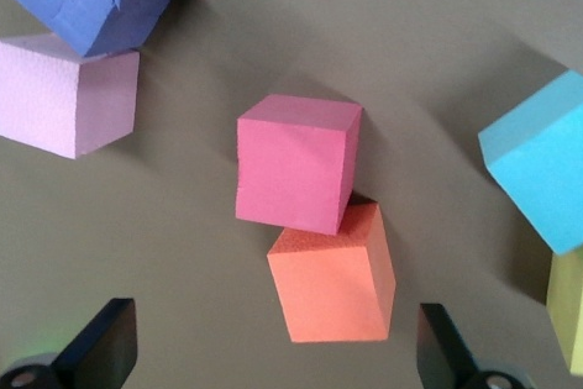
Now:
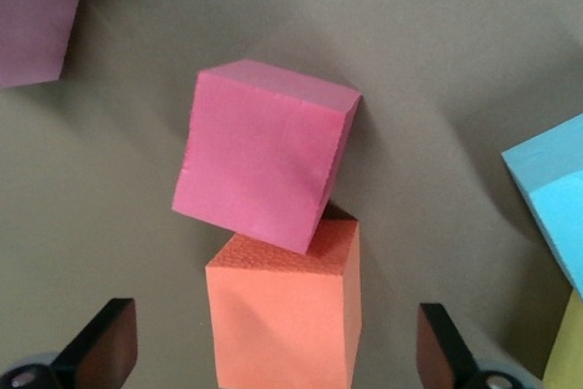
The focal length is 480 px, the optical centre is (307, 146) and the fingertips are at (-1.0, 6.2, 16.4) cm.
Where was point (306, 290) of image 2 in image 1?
[341, 261]
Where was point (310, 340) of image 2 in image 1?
[351, 297]
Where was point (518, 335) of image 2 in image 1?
[521, 270]
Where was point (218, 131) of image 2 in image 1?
[258, 158]
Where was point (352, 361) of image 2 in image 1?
[388, 307]
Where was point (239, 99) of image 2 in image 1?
[269, 133]
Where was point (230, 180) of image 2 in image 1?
[273, 191]
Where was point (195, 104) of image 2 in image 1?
[239, 141]
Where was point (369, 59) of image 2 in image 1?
[363, 79]
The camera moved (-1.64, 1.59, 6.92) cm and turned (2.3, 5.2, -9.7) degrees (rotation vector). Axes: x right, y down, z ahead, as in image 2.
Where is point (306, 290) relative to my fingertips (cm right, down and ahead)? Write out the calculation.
Same point in image 1: (341, 261)
Lens distortion: small
Without the rotation = (341, 261) rotated by (-2.3, -5.2, 9.7) degrees = (276, 282)
Parallax in x = 276 - 306 = -30 px
Pixels from centre = 276 - 307 = -31 px
Depth = (focal length * move right - pixels from centre * move ahead) / parallax = (480 * (-1.64) - (-31) * 6.92) / (-30) = (-787.2 - (-214.52)) / (-30) = -572.68 / (-30) = 19.1 cm
Right of the camera = (x - centre x) * depth / focal length = (306 - 307) * 19.1 / 480 = 0.0 cm
Down from the camera = (y - centre y) * depth / focal length = (290 - 146) * 19.1 / 480 = 5.7 cm
From the fingertips = (right, down, depth) - fingertips = (0.0, 5.7, 19.1) - (-1.0, 6.2, 16.4) = (1.0, -0.5, 2.7) cm
Between the fingers? no
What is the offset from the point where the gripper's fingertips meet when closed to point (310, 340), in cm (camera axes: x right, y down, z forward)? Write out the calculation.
Same point in image 1: (351, 297)
Lens distortion: small
Without the rotation = (351, 297) rotated by (-2.3, -5.2, 9.7) degrees = (280, 320)
Parallax in x = 280 - 310 = -30 px
Pixels from centre = 280 - 307 = -27 px
Depth = (focal length * move right - pixels from centre * move ahead) / parallax = (480 * (-1.64) - (-27) * 6.92) / (-30) = (-787.2 - (-186.84)) / (-30) = -600.36 / (-30) = 20.0 cm
Right of the camera = (x - centre x) * depth / focal length = (310 - 307) * 20.0 / 480 = 0.1 cm
Down from the camera = (y - centre y) * depth / focal length = (340 - 146) * 20.0 / 480 = 8.1 cm
From the fingertips = (right, down, depth) - fingertips = (0.1, 8.1, 20.0) - (-1.0, 6.2, 16.4) = (1.1, 1.9, 3.6) cm
Between the fingers? no
